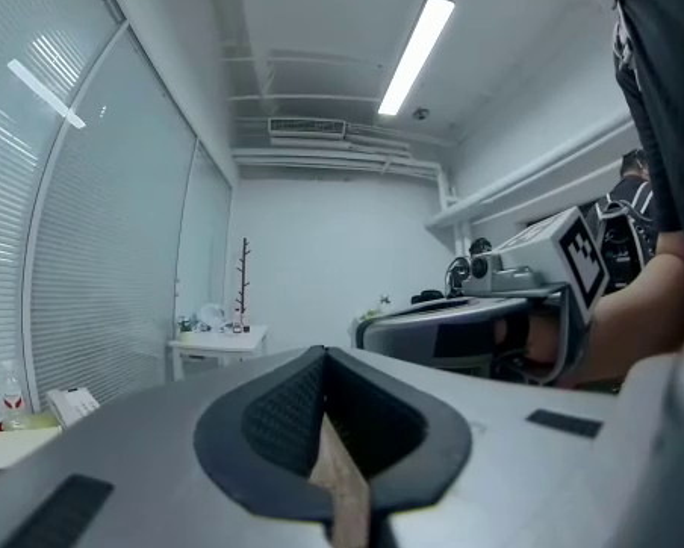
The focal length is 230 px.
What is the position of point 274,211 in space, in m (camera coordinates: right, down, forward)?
(-0.904, -0.832, 2.895)

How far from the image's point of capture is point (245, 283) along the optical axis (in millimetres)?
2716

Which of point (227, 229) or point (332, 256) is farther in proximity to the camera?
point (332, 256)

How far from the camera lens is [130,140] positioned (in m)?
0.780

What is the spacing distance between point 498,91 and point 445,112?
29.40 inches

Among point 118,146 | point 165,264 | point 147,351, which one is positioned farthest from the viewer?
point 165,264

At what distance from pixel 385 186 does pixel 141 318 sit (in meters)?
3.239

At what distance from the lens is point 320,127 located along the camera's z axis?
2.312 metres

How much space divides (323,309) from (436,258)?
181.4cm

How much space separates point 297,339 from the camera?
2877 millimetres

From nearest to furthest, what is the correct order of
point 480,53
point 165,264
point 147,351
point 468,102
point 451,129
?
1. point 147,351
2. point 165,264
3. point 480,53
4. point 468,102
5. point 451,129

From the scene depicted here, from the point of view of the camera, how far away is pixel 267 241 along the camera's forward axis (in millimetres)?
2850

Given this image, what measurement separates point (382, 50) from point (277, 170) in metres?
2.044

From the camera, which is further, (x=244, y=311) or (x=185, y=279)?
(x=244, y=311)

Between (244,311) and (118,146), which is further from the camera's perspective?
(244,311)

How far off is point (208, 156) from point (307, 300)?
79.52 inches

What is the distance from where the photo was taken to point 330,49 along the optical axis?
1656mm

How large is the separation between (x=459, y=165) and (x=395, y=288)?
6.531ft

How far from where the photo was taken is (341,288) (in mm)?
3010

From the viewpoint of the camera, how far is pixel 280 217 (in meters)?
2.906

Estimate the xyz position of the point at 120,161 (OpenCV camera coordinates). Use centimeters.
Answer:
(-110.4, -51.7, 74.8)

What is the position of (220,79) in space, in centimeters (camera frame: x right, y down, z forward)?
(-123.6, -195.1, 161.6)

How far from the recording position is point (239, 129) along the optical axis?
99.38 inches
